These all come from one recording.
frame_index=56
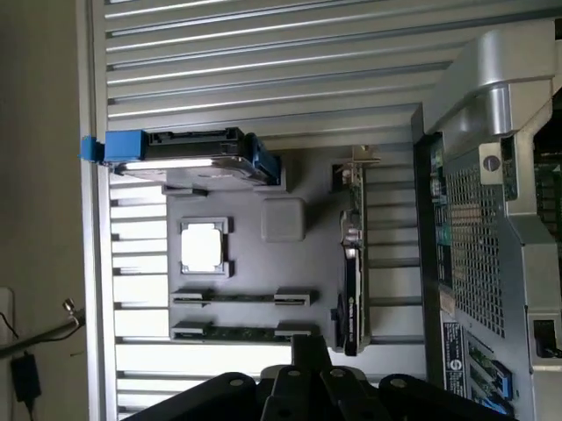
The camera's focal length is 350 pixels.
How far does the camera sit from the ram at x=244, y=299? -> About 36.3 cm.
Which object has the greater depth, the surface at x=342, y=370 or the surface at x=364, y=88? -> The surface at x=364, y=88.
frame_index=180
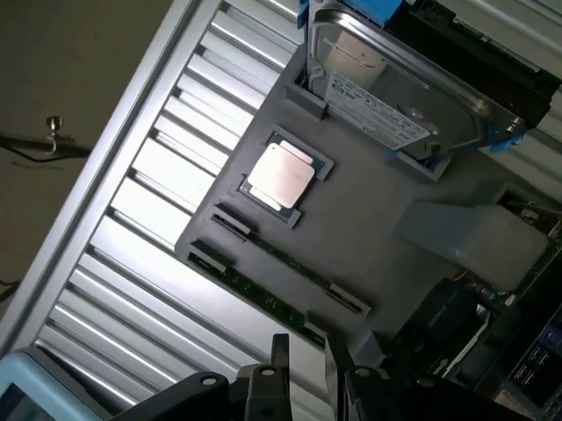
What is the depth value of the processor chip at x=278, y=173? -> About 26.9 cm.
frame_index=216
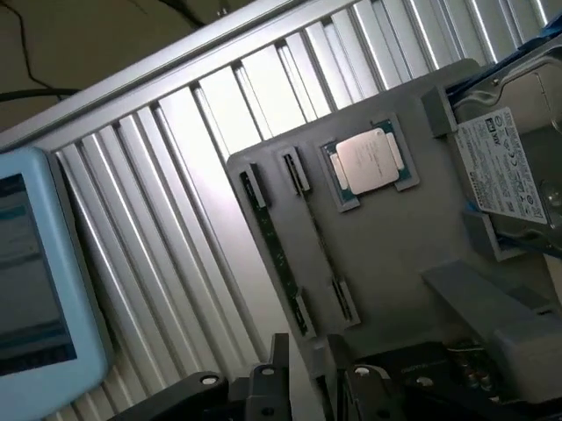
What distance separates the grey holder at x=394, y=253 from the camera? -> About 27.7 cm.
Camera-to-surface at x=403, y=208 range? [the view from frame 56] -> About 35.6 cm.
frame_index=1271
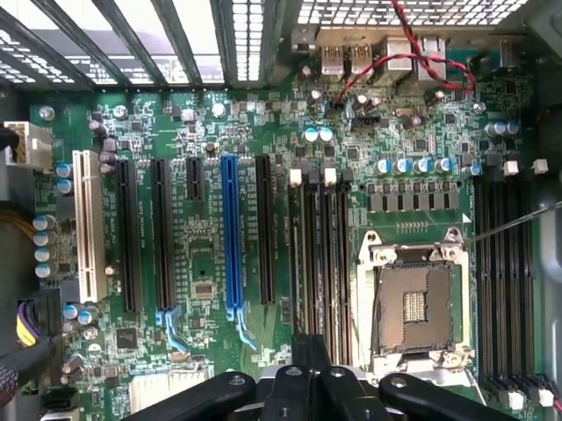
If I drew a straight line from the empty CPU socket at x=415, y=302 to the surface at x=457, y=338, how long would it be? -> About 3.9 cm.
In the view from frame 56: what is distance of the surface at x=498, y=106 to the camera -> About 19.2 cm.
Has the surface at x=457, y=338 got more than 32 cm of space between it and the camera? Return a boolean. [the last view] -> False
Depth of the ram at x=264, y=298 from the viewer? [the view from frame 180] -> About 27.8 cm.
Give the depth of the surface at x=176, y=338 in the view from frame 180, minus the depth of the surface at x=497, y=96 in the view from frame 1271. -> 7.8 cm.
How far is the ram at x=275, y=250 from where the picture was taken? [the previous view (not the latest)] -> About 27.5 cm.
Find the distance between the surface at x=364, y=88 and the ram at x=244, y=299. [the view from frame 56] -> About 25.6 cm.
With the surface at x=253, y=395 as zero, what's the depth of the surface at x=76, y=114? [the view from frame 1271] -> About 11.3 cm.
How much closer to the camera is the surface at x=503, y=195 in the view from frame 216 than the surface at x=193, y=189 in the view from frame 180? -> 9.3 cm.
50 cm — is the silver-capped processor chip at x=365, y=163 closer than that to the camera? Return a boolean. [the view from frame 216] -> True
